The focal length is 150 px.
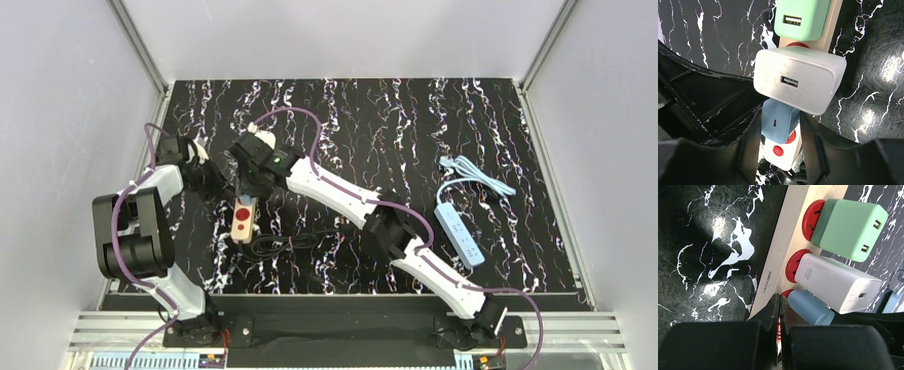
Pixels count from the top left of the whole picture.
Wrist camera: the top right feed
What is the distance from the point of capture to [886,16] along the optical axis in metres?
0.131

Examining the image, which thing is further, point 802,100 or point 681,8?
point 681,8

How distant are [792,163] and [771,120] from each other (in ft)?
0.362

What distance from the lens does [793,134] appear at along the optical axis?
179 millimetres

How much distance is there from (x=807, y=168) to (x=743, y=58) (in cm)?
17.3

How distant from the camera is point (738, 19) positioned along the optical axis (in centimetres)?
20.0

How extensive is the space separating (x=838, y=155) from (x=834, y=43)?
136 millimetres

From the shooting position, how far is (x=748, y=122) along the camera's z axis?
0.109 meters

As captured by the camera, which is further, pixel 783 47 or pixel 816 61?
pixel 783 47

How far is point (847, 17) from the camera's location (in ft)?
0.471

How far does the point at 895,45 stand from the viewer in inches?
5.29

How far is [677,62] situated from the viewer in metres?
0.105

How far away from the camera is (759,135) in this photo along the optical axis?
11.1 cm

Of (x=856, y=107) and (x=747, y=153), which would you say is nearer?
(x=747, y=153)

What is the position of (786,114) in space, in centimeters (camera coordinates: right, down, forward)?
(0.3, 1.7, 12.4)

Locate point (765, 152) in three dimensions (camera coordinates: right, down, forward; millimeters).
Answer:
(-24, 84, 217)
